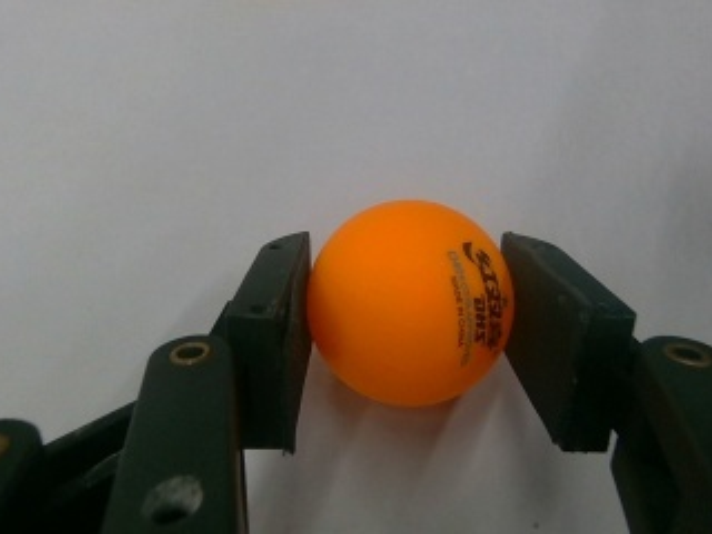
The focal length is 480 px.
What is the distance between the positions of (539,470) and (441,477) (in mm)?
21

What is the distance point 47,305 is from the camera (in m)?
0.12

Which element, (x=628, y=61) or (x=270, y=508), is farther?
(x=628, y=61)

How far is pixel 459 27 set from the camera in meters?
0.18

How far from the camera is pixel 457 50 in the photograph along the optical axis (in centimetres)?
17.4

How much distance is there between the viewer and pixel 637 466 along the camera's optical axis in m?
0.07

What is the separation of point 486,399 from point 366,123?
91 mm

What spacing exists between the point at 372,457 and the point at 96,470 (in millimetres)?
56

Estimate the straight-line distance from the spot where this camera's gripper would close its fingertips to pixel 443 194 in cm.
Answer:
4.2

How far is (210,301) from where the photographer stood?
11.9 cm

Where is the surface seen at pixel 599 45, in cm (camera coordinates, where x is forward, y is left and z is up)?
(17.8, -9.1, 8.2)

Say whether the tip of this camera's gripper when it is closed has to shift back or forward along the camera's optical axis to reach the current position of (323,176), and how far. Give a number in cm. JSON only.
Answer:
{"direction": "forward", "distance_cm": 2.9}

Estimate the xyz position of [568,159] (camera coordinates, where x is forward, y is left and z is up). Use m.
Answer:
(0.149, -0.066, 0.033)

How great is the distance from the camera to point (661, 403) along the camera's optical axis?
0.06 meters

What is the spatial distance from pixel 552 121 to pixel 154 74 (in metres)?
0.13

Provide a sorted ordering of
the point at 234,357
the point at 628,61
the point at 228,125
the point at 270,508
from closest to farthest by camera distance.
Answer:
1. the point at 234,357
2. the point at 270,508
3. the point at 228,125
4. the point at 628,61

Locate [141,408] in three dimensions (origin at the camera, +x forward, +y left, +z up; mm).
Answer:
(59, 26, -17)

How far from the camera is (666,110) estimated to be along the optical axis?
162 mm

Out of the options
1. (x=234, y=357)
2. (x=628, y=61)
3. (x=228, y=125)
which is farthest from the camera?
(x=628, y=61)

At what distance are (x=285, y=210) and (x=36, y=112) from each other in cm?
9.0

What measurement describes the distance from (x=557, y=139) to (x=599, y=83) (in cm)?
3.5

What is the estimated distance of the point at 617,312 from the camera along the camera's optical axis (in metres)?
0.07

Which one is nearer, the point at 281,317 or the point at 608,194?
the point at 281,317

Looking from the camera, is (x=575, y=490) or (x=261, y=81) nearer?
(x=575, y=490)

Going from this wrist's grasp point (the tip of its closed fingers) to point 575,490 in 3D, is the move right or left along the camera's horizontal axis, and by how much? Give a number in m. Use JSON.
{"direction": "right", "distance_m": 0.036}

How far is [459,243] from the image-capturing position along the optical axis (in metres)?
0.07

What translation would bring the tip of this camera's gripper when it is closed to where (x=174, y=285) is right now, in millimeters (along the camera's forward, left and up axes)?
(9, 56, 2)
